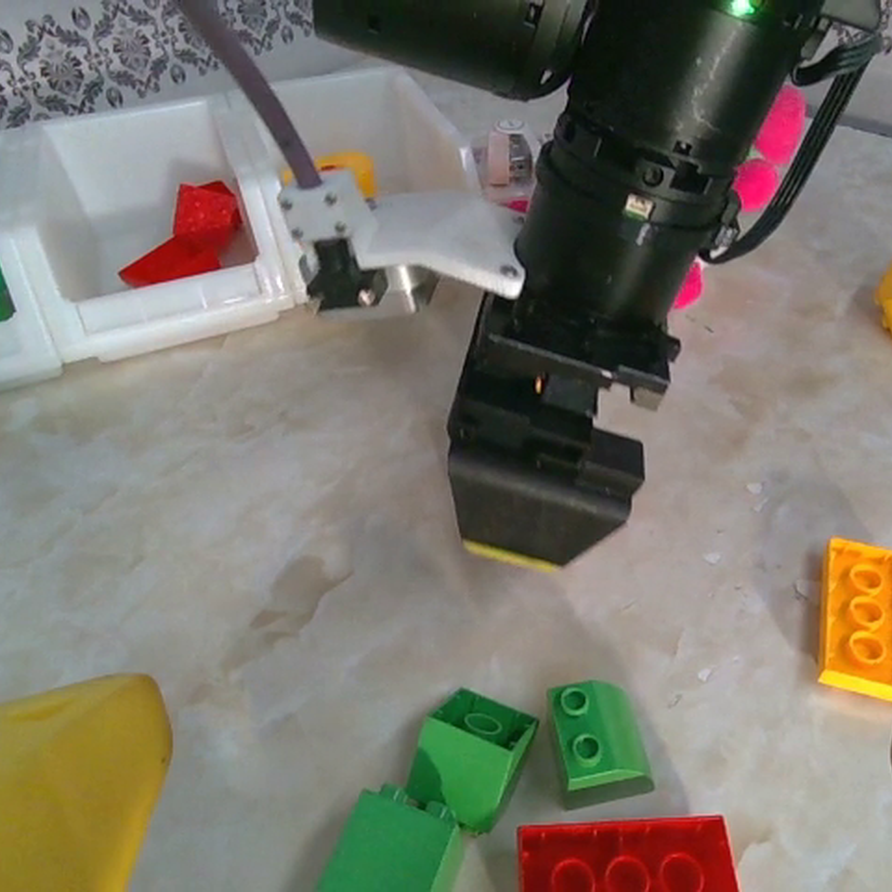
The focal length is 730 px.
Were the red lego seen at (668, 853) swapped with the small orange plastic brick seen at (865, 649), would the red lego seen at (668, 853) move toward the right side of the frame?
yes
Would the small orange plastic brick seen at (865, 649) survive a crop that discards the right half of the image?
no
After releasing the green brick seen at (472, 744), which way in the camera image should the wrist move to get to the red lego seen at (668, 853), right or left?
right
